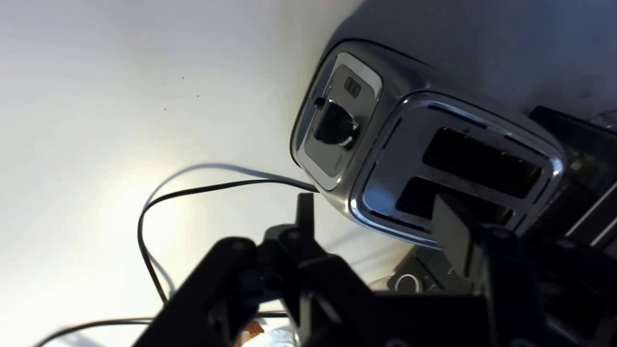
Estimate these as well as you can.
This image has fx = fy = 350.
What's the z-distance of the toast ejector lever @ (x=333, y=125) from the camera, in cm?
32.2

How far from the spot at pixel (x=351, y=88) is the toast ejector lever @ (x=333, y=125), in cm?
5.2

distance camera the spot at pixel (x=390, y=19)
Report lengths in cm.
43.2

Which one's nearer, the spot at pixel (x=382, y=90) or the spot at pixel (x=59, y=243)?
spot at pixel (x=382, y=90)

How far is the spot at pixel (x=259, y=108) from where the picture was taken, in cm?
44.5

